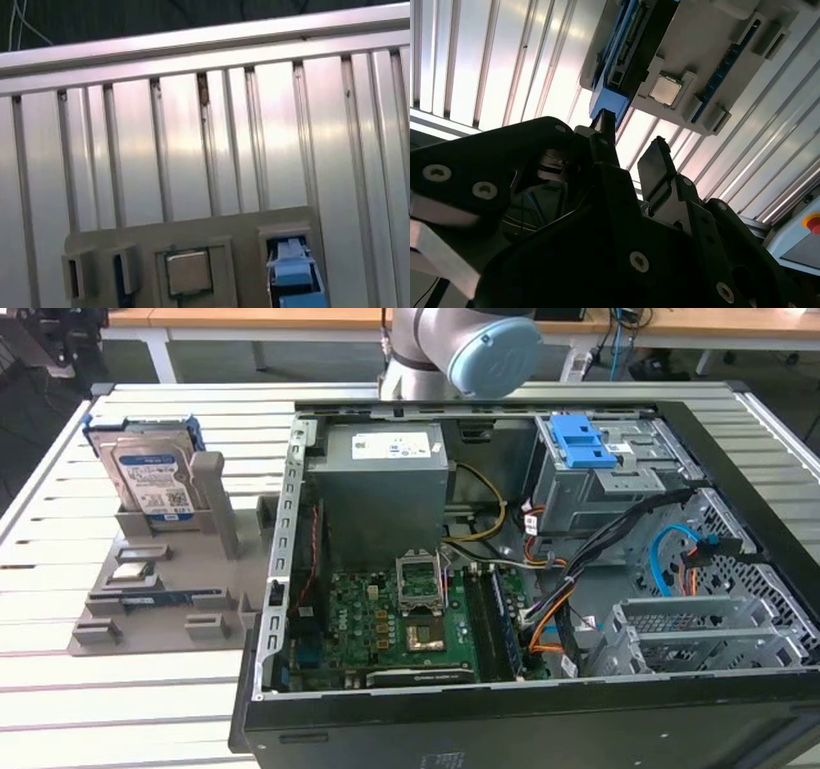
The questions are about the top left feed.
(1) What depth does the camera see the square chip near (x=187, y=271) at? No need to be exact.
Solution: Around 35 centimeters.
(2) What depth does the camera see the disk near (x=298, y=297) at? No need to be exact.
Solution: Around 20 centimeters.
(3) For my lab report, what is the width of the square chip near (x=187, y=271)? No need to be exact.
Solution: Around 3 centimeters.
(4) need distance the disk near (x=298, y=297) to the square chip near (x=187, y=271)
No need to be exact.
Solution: Around 16 centimeters.
